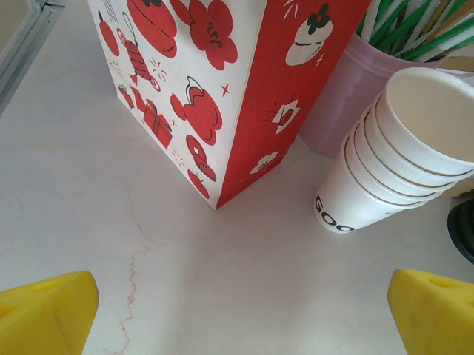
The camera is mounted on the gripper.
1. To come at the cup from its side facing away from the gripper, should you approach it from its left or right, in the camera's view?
right
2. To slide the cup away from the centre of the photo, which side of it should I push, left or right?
left
